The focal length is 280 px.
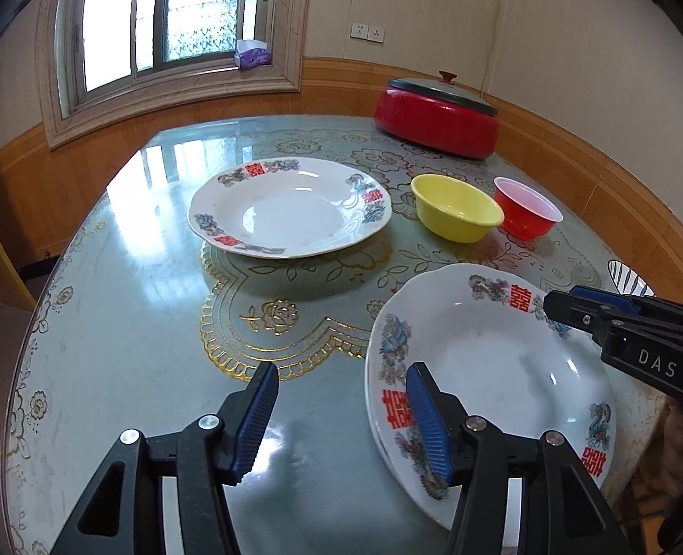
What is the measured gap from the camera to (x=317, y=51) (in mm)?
1038

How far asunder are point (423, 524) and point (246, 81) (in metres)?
1.52

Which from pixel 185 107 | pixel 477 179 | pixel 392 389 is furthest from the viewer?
pixel 185 107

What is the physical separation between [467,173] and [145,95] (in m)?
1.43

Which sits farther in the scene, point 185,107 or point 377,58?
point 377,58

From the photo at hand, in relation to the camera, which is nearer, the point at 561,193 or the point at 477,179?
the point at 477,179

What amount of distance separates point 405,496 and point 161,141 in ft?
2.55

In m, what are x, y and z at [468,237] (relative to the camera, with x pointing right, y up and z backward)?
(0.141, 0.046, -0.291)

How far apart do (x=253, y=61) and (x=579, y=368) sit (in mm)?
1482

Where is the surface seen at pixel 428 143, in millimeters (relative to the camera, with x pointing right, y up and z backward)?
(194, 306, -570)

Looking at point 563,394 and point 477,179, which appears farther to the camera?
point 477,179

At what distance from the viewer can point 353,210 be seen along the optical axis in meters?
0.29

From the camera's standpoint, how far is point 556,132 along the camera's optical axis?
3.286 feet

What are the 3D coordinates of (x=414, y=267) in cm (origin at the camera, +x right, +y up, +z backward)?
(7.1, 1.0, -27.2)

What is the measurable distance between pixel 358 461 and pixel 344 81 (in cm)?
151.4

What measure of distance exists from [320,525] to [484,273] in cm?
21.2

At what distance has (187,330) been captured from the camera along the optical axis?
19.0 cm

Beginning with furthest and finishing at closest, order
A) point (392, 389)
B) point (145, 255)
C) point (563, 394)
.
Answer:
point (145, 255) → point (563, 394) → point (392, 389)

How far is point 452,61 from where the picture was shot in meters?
1.19

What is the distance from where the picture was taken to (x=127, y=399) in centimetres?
14.0

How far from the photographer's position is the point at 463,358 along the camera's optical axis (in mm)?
184

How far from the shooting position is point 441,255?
29.3 cm

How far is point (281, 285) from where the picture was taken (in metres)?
0.23
